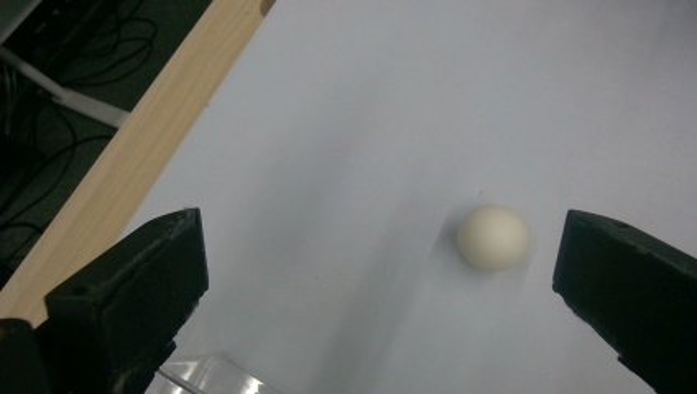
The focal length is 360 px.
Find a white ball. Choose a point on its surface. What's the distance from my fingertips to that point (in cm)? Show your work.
Where the fingertips would meet: pixel (378, 220), depth ≈ 11.4 cm
White ball: pixel (492, 232), depth ≈ 20.1 cm
Forward = object depth − fingertip depth = 20.1 − 11.4 = 8.7 cm
Right of the fingertips ≈ 7.2 cm
Down from the fingertips ≈ 1.2 cm
Distance = √(forward² + right² + down²) = √(8.7² + 7.2² + 1.2²) = 11.4 cm
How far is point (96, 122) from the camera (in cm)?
133.7
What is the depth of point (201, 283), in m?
0.083
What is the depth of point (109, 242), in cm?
31.5
